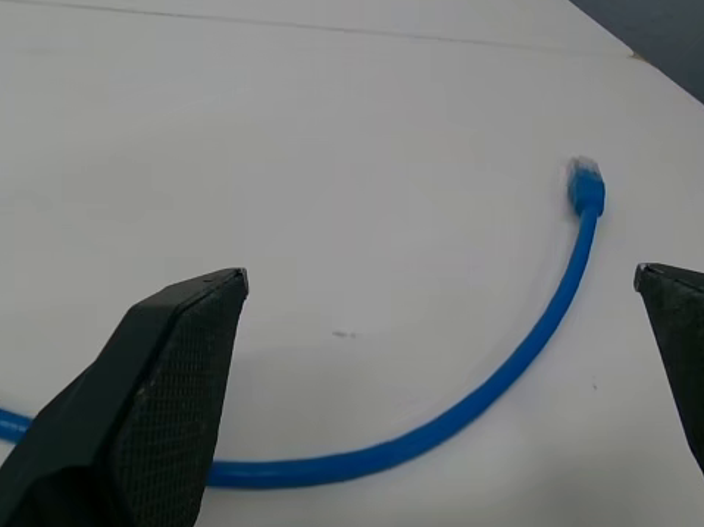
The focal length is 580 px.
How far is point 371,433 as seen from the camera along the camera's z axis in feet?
0.444

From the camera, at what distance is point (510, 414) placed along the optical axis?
0.146m

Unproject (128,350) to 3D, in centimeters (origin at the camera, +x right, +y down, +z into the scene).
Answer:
(-2.6, 1.0, 7.1)

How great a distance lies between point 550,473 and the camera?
13.4cm

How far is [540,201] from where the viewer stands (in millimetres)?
219

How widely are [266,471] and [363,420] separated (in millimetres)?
26

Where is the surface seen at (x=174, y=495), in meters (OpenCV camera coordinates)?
(-0.021, 0.028, 0.072)

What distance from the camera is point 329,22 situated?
1.018 ft

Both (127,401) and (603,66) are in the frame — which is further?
(603,66)

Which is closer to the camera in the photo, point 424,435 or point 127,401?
point 127,401

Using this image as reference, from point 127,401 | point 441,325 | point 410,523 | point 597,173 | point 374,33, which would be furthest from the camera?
point 374,33

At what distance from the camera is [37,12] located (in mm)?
256

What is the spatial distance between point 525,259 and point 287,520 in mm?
115

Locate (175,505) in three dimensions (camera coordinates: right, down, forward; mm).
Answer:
(-21, 29, 73)

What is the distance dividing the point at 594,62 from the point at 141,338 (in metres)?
0.355

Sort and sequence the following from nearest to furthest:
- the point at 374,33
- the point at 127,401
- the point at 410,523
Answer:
1. the point at 127,401
2. the point at 410,523
3. the point at 374,33

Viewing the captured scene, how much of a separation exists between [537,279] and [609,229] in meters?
0.051

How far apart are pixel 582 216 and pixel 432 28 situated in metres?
0.184

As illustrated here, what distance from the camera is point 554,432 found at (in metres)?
0.143

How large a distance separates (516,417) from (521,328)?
3.1cm

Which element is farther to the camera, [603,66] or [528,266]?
[603,66]

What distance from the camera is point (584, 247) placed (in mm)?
189

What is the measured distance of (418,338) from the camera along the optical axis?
6.24 inches
